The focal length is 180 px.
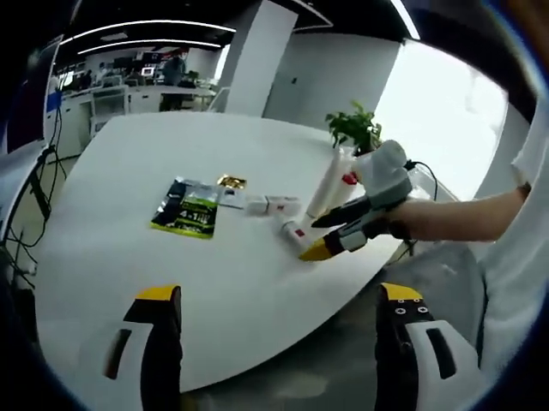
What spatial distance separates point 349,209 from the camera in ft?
0.915

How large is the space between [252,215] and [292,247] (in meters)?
0.105

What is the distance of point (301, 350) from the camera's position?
187mm

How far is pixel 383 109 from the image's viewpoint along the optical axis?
198.7cm

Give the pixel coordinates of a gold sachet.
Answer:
(230, 181)

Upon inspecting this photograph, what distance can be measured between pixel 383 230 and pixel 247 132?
782 millimetres

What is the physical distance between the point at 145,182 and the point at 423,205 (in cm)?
51.8

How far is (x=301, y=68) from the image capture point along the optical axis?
2724 mm

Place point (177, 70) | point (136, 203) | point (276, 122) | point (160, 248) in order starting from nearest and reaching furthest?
point (160, 248) < point (136, 203) < point (276, 122) < point (177, 70)

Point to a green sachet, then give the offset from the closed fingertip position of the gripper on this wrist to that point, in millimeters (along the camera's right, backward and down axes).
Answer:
[187,210], offset (-169, -190, -41)

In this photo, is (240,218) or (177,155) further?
(177,155)

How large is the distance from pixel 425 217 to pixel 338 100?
292.8cm

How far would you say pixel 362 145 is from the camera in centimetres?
95.9

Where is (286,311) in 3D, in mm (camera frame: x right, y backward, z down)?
(11, -225, 149)

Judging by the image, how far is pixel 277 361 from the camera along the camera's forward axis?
170mm

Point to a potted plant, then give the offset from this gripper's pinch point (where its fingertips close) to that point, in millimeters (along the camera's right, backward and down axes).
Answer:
(356,128), offset (459, -798, -497)

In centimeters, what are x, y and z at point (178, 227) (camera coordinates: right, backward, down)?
(-17.0, -27.8, 3.8)

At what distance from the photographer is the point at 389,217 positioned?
0.197 metres

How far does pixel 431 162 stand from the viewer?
1.664 m

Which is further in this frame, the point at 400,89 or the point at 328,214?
the point at 400,89
